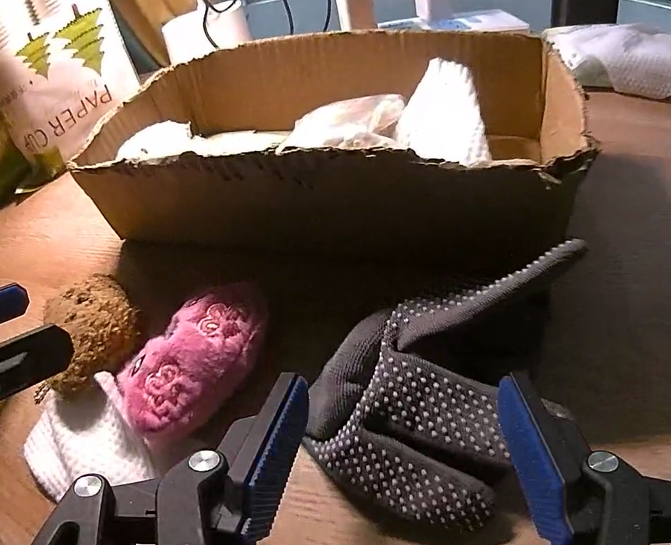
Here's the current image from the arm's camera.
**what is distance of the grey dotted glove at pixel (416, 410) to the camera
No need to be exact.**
123 mm

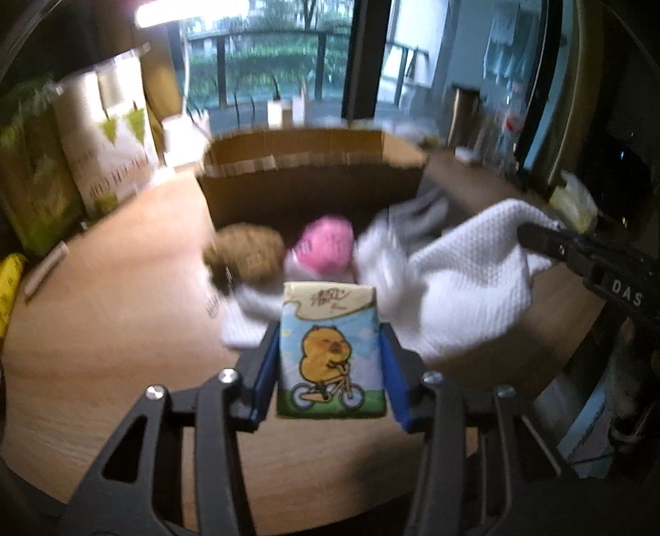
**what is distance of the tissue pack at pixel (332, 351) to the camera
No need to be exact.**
99 mm

